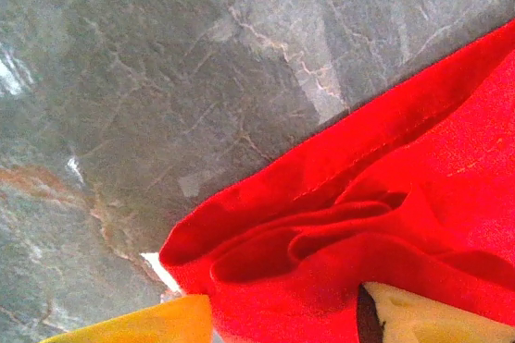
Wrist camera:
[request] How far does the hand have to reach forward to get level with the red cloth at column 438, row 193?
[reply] Approximately 1.7 cm.
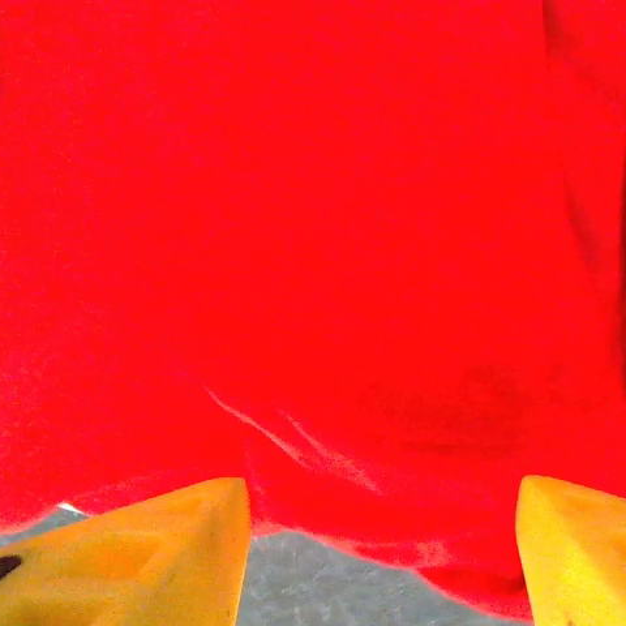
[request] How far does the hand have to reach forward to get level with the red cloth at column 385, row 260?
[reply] Approximately 7.4 cm.
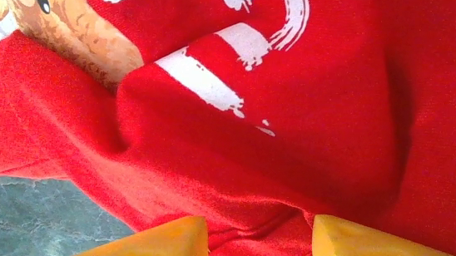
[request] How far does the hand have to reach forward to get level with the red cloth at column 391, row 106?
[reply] Approximately 0.6 cm.
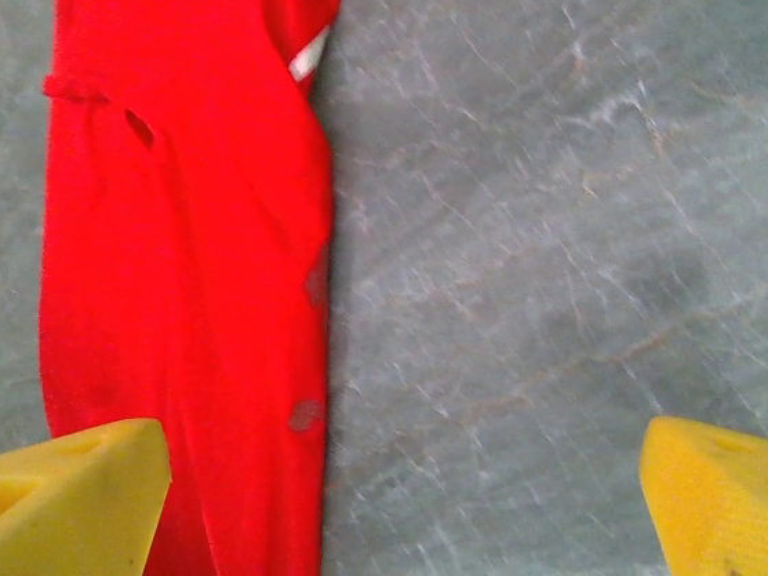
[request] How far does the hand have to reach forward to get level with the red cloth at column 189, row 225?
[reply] Approximately 20.7 cm.
